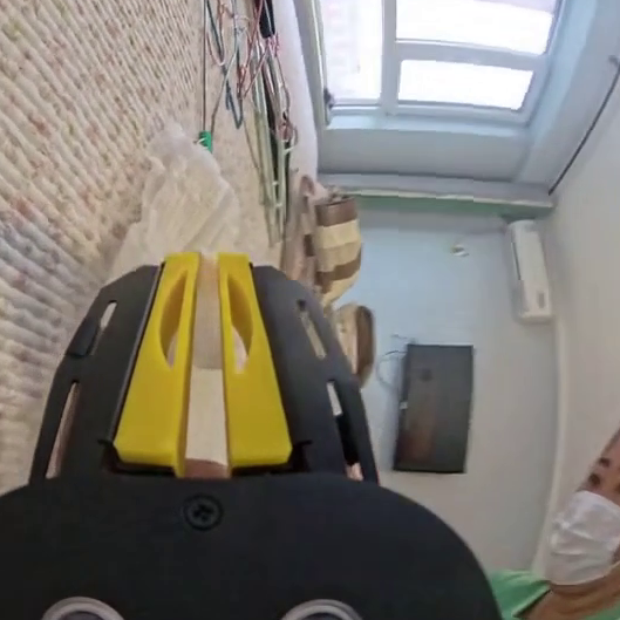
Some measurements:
- quick q: the spot at pixel [73, 526] under 10 cm from the cam? (yes/no)
- yes
- how much deeper in the frame is the spot at pixel [404, 25] than the spot at pixel [80, 438]
(in cm)
- 187 cm
- Depth of the spot at pixel [413, 188] from the viewer (cm)?
- 313 cm
- Where along the depth axis is the spot at pixel [101, 506], counting from the camera (cm)?
- 4 cm
- Please tell me the depth of the spot at pixel [433, 498] as seen from the camera. (in cm)
- 258 cm
- Let me know the depth of the spot at pixel [326, 28]. (in cm)
- 208 cm
- Distance from the spot at pixel [73, 526] to the spot at pixel [404, 25] (cm)?
- 297 cm
- How distant is the spot at pixel [413, 188] from the spot at pixel [80, 438] (cm)?
- 348 cm
